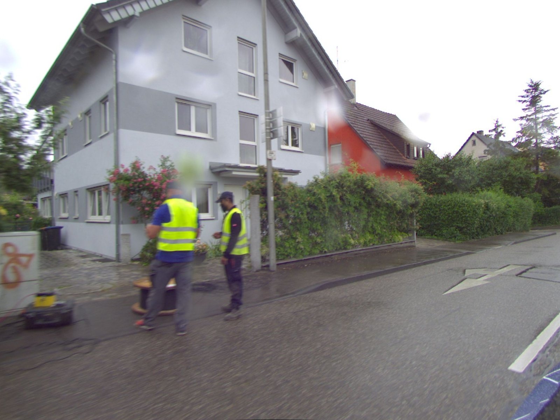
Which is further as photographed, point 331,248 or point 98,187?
point 98,187

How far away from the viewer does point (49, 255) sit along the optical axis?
12.5m

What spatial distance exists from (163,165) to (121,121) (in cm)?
175

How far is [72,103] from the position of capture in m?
5.09

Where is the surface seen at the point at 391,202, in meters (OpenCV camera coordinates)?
(3.66, -0.25, 11.42)

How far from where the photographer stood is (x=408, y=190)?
12.2 meters

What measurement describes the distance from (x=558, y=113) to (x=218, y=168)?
38.6 meters

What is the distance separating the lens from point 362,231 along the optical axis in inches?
428

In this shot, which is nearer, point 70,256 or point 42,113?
point 42,113

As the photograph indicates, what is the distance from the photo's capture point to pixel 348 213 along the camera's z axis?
10.3 m

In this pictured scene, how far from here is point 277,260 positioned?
8.31 m

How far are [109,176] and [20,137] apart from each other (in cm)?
436

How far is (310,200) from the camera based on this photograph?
900 cm

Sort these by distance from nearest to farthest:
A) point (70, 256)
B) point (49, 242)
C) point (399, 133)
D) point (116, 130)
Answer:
point (116, 130) → point (70, 256) → point (49, 242) → point (399, 133)

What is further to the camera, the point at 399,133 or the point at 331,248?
the point at 399,133

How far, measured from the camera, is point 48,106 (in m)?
4.64

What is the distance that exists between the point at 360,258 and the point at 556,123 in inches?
1495

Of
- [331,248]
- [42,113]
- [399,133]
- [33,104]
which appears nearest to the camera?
[42,113]

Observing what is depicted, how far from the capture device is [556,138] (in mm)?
35540

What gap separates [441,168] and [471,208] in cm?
241

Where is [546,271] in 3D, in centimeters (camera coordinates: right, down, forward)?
(650, 144, 857)

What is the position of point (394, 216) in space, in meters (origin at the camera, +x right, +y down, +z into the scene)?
(3.97, 0.20, 12.03)

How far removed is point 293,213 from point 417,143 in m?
18.9
